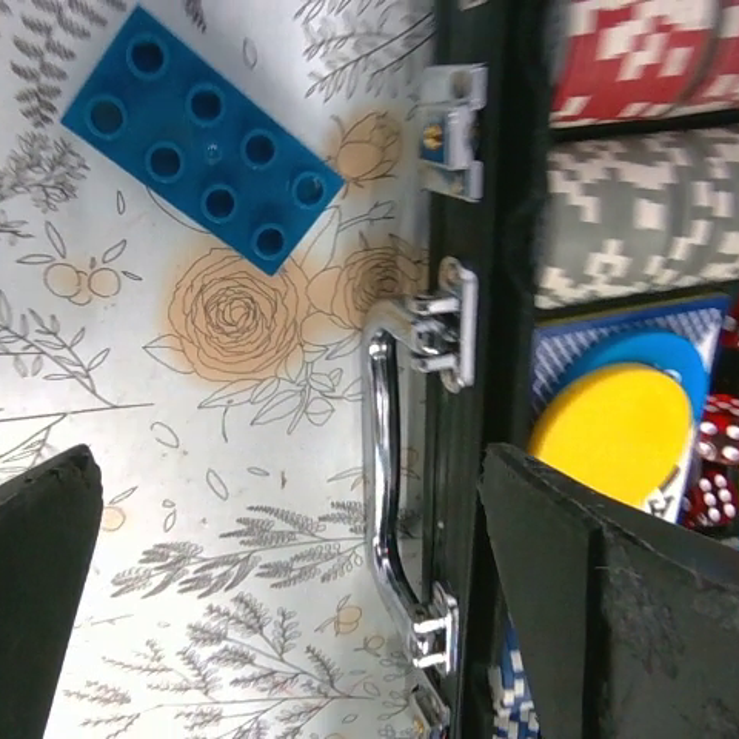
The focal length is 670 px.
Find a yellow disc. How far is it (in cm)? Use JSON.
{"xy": [616, 422], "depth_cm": 18.3}
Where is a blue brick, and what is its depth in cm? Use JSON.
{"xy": [159, 111], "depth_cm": 15.5}
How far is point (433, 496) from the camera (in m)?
0.205
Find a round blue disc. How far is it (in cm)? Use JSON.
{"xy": [653, 347], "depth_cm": 18.2}
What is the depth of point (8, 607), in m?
0.101
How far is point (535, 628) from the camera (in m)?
0.118
